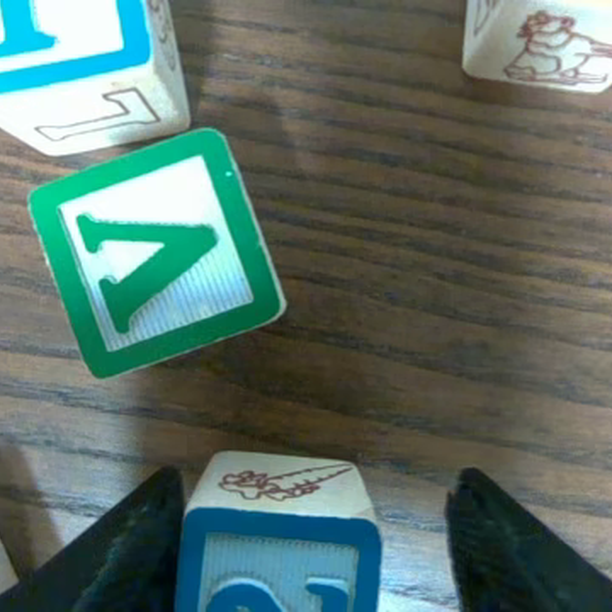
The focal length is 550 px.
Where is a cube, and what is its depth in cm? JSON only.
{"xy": [145, 221], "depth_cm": 8.0}
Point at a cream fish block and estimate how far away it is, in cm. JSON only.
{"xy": [568, 45], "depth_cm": 9.3}
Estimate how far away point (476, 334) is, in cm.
11.2
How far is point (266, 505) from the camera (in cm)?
8.1
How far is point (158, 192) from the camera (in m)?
0.080
